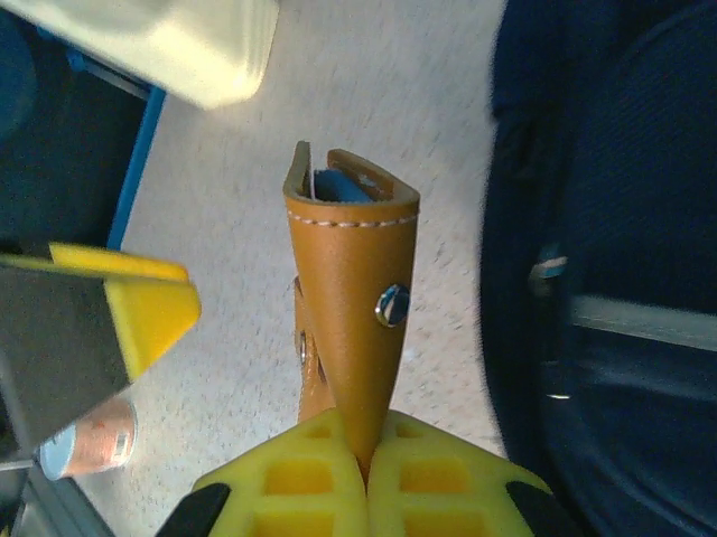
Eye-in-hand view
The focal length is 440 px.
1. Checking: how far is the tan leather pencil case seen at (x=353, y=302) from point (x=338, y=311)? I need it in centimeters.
Roughly 0.3 cm.
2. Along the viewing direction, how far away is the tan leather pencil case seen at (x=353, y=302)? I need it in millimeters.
Roughly 63 mm.
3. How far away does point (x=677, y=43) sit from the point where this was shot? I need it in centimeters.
Roughly 13.6 cm.
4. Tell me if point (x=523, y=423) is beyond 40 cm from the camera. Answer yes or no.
No.
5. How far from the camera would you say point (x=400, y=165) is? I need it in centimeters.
Roughly 32.1 cm.
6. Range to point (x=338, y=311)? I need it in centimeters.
Roughly 6.4 cm.
